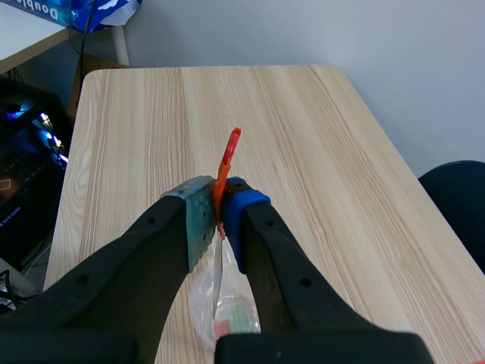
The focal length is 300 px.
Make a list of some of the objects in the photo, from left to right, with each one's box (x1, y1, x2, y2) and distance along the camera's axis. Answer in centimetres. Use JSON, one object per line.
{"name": "white desk", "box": [0, 3, 69, 74], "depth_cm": 68.0}
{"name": "black computer case", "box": [0, 78, 72, 269], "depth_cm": 104.7}
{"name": "brown cardboard box", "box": [67, 54, 128, 124], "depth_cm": 93.0}
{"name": "black chair", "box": [419, 161, 485, 273], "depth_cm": 49.4}

